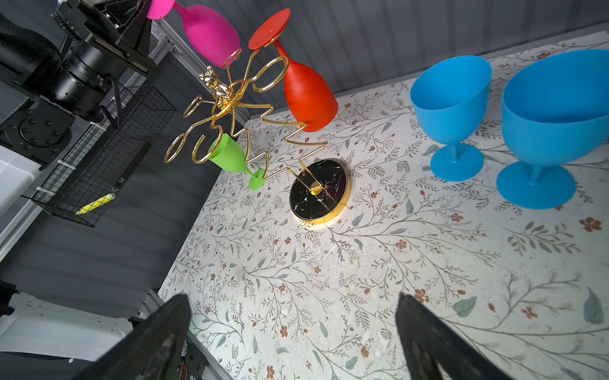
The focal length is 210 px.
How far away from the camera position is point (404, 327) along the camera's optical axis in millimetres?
91

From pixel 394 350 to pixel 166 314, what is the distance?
0.342 m

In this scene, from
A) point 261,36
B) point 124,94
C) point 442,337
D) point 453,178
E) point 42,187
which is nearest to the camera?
point 442,337

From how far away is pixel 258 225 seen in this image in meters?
0.586

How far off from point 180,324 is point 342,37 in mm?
638

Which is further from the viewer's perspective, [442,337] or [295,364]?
[295,364]

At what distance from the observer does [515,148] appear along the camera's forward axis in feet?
0.768

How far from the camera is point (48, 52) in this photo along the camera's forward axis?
0.953 ft

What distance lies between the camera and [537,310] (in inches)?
9.70

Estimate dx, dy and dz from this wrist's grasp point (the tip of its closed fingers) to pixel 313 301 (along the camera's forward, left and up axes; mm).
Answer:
(306, -40, -154)

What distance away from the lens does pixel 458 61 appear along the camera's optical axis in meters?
0.278

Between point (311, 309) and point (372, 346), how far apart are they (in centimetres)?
11.5

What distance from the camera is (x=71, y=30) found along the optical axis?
0.286m

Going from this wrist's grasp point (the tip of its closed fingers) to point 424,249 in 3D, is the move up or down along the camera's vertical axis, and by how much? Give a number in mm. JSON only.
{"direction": "down", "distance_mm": 46}

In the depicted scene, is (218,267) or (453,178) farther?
(218,267)

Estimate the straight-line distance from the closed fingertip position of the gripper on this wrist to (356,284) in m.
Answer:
0.318

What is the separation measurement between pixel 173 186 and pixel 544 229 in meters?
0.923

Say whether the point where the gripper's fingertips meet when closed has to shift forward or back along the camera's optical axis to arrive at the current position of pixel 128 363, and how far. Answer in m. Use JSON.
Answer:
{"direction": "back", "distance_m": 0.035}

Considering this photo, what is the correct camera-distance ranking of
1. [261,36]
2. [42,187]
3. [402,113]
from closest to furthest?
1. [261,36]
2. [402,113]
3. [42,187]

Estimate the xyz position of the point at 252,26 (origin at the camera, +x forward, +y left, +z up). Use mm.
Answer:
(610, 115, 426)

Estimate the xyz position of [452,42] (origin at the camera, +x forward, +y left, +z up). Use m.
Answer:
(0.468, -0.350, 0.295)

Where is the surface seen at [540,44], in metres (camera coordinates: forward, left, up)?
(0.388, -0.449, 0.239)

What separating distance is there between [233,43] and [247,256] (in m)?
0.454

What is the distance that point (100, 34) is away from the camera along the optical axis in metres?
0.290

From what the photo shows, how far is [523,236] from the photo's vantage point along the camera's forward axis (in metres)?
0.282

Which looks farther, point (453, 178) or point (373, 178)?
point (373, 178)

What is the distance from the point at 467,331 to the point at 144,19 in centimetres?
59.5
